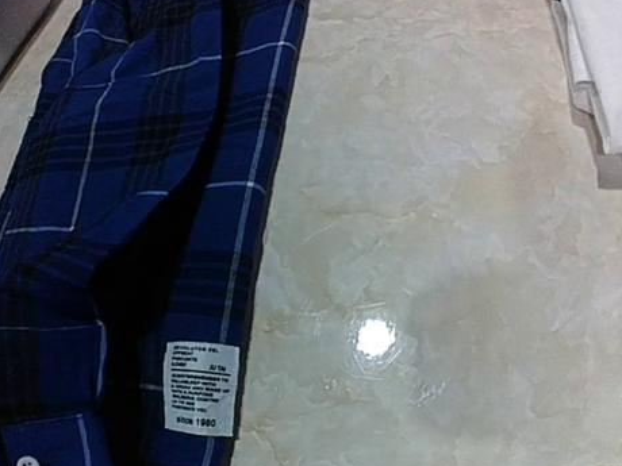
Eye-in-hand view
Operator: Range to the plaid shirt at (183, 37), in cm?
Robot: 30.4 cm.
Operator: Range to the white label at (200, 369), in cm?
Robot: 23.8 cm.
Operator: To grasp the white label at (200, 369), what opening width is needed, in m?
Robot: Probably around 0.040 m.
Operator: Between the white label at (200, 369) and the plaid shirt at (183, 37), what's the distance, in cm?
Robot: Approximately 24.3 cm.
